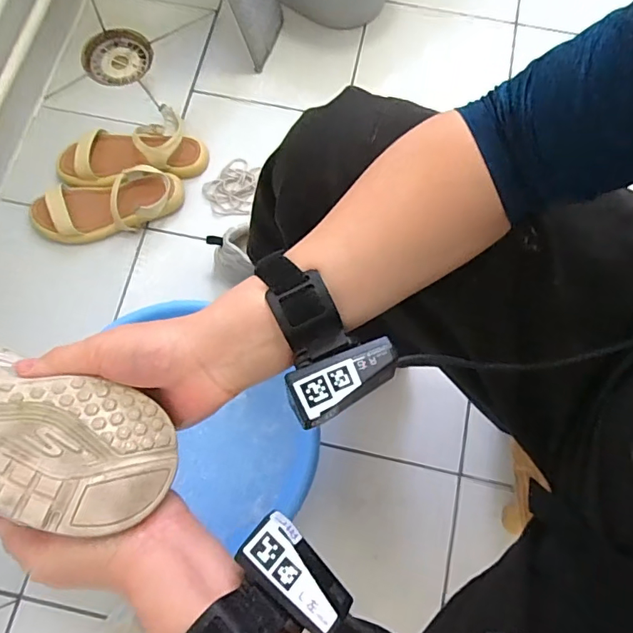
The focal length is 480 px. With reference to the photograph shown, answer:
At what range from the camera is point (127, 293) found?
0.844m

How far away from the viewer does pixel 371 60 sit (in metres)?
1.038

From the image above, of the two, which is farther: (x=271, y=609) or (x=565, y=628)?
(x=565, y=628)

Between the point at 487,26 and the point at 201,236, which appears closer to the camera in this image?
the point at 201,236

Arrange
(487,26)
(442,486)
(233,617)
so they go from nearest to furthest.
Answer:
1. (233,617)
2. (442,486)
3. (487,26)

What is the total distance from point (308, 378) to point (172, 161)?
28.27 inches

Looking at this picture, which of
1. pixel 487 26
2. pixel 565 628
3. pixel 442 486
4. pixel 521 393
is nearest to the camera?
pixel 565 628

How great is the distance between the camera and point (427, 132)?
295 millimetres

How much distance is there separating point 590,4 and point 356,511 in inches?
49.84

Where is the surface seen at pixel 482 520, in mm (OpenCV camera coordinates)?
(250, 307, 730)

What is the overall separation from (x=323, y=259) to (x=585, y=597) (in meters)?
0.312

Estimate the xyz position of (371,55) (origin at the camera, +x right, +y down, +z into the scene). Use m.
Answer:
(0.117, -0.556, 1.031)

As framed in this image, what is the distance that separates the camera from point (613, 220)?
36.3cm

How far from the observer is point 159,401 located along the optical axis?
0.310 meters

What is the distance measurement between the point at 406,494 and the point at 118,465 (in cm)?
62.4

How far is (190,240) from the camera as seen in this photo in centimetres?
86.8

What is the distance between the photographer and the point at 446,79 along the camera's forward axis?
1.053 m

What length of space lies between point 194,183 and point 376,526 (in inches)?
26.53

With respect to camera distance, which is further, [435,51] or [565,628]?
[435,51]

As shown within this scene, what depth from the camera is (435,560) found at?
770 millimetres

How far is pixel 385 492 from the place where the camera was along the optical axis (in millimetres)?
803

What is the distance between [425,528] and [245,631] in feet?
1.968

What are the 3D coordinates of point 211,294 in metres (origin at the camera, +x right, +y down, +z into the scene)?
(-0.185, -0.039, 0.856)
